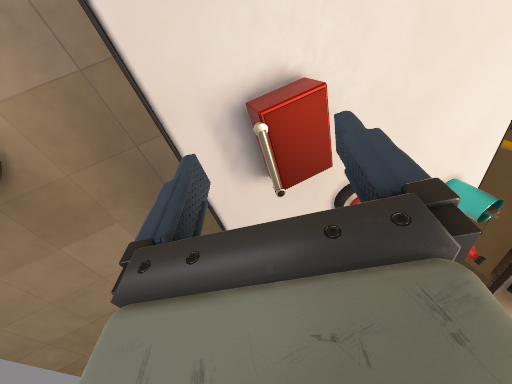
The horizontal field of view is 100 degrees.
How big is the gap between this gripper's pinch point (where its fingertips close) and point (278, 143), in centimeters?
24.8

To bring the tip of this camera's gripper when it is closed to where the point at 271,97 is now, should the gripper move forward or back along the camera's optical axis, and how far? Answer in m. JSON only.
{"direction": "forward", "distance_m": 0.232}

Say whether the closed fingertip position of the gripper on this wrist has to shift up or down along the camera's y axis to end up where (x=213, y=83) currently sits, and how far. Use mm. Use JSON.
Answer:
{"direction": "up", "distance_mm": 159}

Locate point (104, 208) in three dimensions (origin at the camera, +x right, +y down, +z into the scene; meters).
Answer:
(-0.837, 0.091, 1.184)

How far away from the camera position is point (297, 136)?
395 mm

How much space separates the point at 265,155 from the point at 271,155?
1.1 cm

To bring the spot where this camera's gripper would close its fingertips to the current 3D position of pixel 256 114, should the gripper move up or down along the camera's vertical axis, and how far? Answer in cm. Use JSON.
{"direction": "up", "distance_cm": 10.3}

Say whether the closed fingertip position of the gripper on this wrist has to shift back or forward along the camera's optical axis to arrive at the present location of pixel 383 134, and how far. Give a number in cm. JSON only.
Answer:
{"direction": "back", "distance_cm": 4.9}

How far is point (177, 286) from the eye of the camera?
6.2 centimetres

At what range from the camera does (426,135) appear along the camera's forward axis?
641mm

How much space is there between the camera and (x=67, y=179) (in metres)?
1.043

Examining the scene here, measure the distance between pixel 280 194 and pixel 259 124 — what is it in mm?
146

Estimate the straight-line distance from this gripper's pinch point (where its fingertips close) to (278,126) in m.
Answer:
0.238

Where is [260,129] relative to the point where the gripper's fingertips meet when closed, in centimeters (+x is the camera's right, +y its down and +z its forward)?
(0.1, -7.2, 19.2)

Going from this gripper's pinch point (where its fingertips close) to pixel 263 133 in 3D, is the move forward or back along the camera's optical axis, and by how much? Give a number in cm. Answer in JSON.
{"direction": "forward", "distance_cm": 19.5}

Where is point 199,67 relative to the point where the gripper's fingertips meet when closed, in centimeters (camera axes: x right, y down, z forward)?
(-9.9, -17.5, 20.0)

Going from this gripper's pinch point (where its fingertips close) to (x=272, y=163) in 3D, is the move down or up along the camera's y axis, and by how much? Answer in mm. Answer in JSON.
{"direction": "up", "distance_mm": 23}

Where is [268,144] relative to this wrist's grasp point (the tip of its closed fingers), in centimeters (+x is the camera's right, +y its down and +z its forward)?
(1.4, -5.2, 21.0)

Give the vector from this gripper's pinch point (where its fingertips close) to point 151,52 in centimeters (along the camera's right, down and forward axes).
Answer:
(-16.2, -18.0, 16.9)
